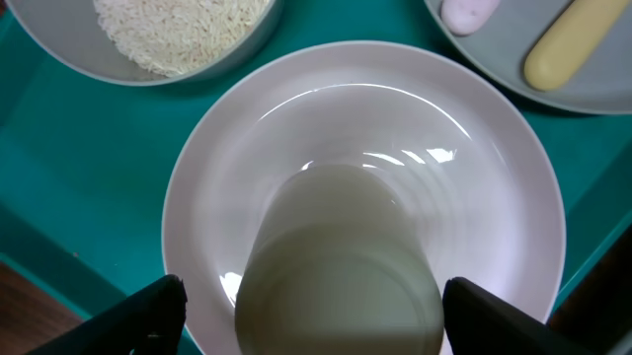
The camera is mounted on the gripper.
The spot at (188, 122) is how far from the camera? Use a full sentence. In camera coordinates, the spot at (188, 122) has a depth of 0.173 m.
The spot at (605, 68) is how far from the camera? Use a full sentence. In camera coordinates, the spot at (605, 68) has a depth of 0.157 m.
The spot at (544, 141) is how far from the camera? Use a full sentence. In camera coordinates, the spot at (544, 141) has a depth of 0.164 m.
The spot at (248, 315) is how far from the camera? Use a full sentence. In camera coordinates, the spot at (248, 315) has a depth of 0.080 m.
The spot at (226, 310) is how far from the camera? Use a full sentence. In camera coordinates, the spot at (226, 310) has a depth of 0.173 m.
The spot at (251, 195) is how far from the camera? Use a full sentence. In camera coordinates, the spot at (251, 195) has a depth of 0.170 m.
